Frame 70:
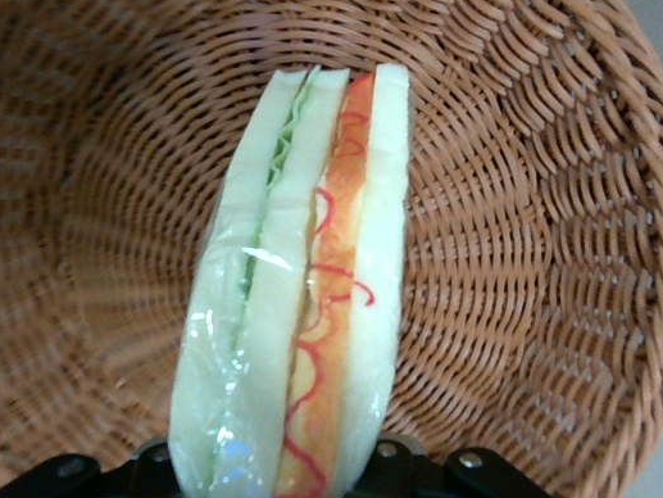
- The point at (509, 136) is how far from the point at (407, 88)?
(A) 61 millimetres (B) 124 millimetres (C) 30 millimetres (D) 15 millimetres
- A
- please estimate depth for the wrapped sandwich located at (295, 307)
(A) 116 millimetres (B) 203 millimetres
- A
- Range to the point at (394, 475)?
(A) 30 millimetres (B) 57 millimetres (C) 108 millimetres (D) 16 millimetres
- C
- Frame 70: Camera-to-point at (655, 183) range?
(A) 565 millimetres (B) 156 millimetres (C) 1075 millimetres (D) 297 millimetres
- B
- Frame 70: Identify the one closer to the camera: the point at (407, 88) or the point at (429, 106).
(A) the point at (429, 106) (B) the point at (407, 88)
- B
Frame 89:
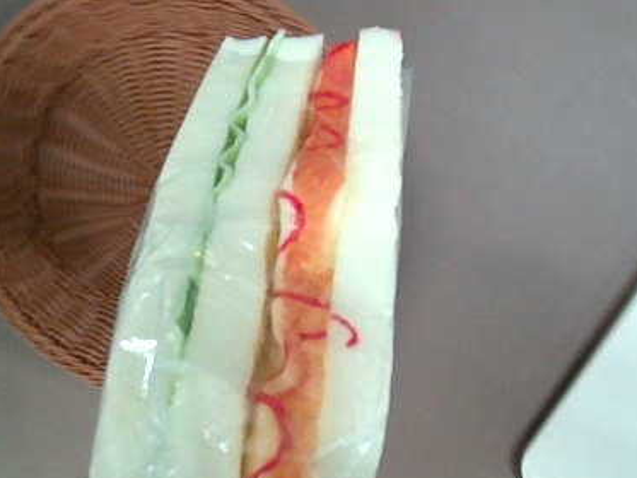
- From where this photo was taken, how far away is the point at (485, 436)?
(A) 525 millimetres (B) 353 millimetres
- A
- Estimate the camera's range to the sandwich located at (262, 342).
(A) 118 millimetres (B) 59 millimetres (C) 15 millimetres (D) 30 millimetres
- A
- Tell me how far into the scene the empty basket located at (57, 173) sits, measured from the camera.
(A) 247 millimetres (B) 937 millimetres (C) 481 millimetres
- C
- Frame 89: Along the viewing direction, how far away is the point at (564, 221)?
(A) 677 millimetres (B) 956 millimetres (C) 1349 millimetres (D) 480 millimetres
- D
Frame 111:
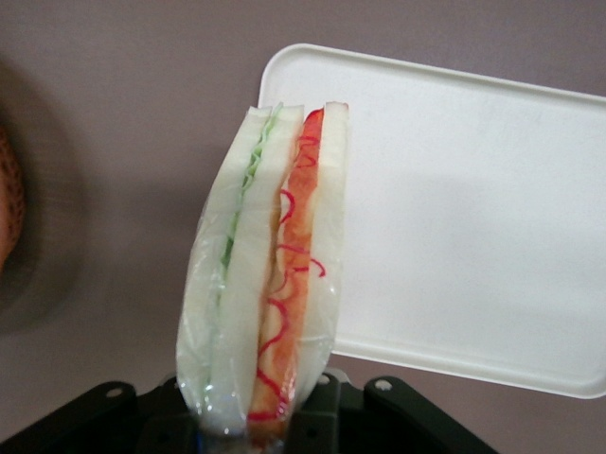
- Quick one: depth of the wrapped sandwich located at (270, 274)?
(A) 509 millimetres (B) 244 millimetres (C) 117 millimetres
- C
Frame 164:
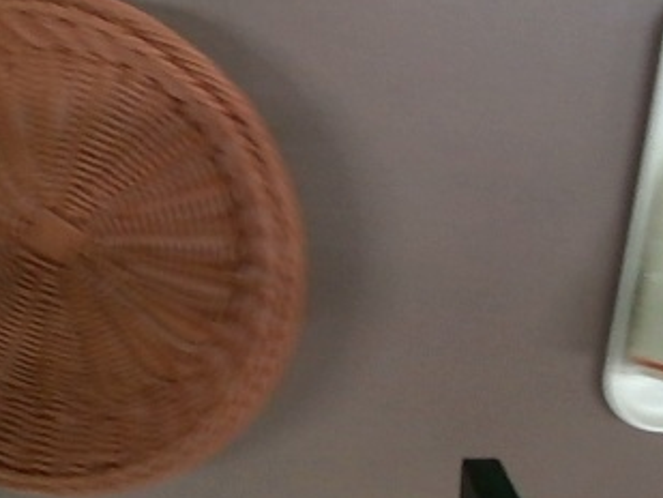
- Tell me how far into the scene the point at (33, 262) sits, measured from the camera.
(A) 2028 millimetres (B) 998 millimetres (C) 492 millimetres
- C
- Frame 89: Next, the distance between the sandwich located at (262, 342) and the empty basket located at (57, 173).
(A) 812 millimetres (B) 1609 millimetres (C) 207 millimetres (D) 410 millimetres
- D
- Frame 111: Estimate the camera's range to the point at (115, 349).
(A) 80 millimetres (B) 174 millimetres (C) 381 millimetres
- C
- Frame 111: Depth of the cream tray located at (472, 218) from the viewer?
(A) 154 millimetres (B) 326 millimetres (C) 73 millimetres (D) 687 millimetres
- B
